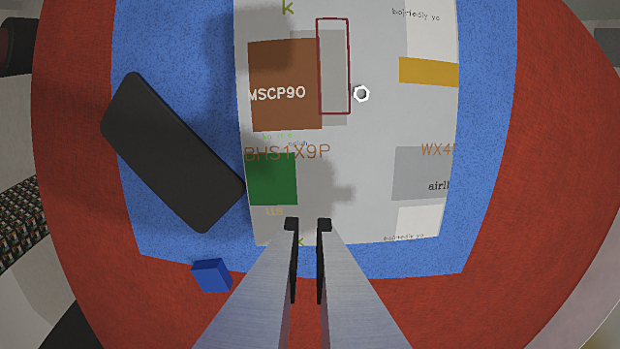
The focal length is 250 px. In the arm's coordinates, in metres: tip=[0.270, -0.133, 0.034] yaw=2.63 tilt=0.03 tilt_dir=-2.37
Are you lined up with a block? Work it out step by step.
Block: at (212, 275)
Where the gripper would land: (308, 185)
Gap right in the image ≈ -0.092 m
Gap up in the image ≈ -0.106 m
Image right, in the arm's axes = (cos(yaw), sin(yaw)) = (cos(2.63), sin(2.63)) = (-0.872, 0.490)
Image up, in the arm's axes = (-sin(yaw), cos(yaw)) = (-0.490, -0.872)
Move = gap right · image right + gap up · image up = -0.092 · (-0.872, 0.490) + (-0.106) · (-0.490, -0.872) = (0.132, 0.047) m
New position = tip + move = (0.270, -0.133) + (0.132, 0.047) = (0.402, -0.086) m
Length of the move = √(0.132² + 0.047²) = 0.140 m
Lined up (within 0.02 m)? 0.140 ≥ 0.02, so no
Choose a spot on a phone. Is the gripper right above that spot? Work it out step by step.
Phone: at (170, 155)
Where the gripper would land: (308, 185)
Gap right in the image ≈ -0.118 m
Gap up in the image ≈ 0.014 m
Image right, in the arm's axes = (cos(yaw), sin(yaw)) = (cos(2.63), sin(2.63)) = (-0.872, 0.490)
Image up, in the arm's axes = (-sin(yaw), cos(yaw)) = (-0.490, -0.872)
Move = gap right · image right + gap up · image up = -0.118 · (-0.872, 0.490) + 0.014 · (-0.490, -0.872) = (0.096, -0.070) m
New position = tip + move = (0.270, -0.133) + (0.096, -0.070) = (0.366, -0.203) m
Length of the move = √(0.096² + (-0.070)²) = 0.119 m
Lined up (within 0.02 m)? 0.119 ≥ 0.02, so no
